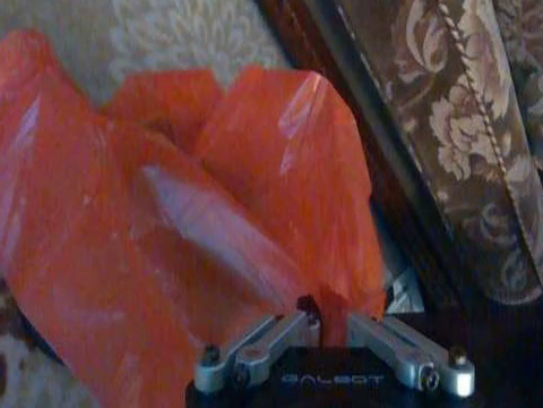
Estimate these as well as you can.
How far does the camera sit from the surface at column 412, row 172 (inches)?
38.5
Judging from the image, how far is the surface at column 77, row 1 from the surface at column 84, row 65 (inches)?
3.3
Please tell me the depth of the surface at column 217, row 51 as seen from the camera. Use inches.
32.6
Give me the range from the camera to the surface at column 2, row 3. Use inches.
21.9
